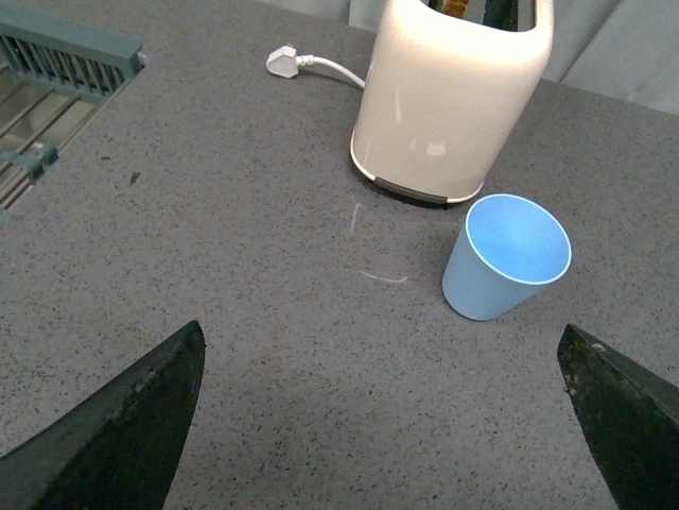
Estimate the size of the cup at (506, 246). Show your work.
Actual size ≈ 9.8 cm
Edge pixels: (442, 287), (553, 217)
Size in the image = √((553 - 442)² + (287 - 217)²) = 131 px
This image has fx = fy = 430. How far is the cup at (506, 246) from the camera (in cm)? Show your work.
Depth = focal length × actual size / size in the image = 430 × 9.8 / 131 = 32.2 cm
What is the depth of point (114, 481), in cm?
6.8
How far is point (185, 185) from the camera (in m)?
0.391
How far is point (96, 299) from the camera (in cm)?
31.8
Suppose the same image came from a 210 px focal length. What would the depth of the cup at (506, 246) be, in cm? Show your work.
Depth = focal length × actual size / size in the image = 210 × 9.8 / 131 = 15.7 cm
